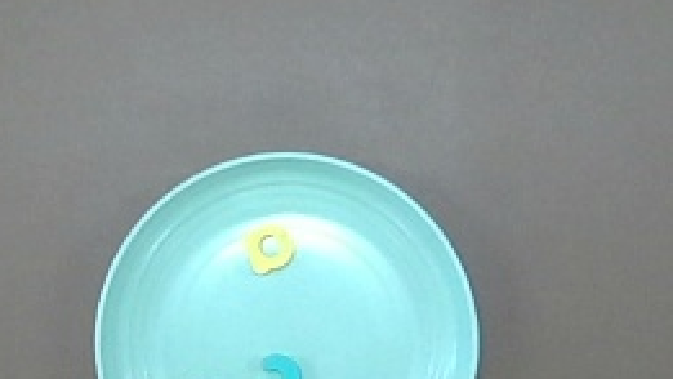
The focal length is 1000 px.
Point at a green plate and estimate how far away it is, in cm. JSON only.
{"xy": [290, 336], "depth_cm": 53.5}
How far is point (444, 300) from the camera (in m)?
0.519
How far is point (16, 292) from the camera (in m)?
0.546
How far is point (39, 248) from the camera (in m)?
0.545
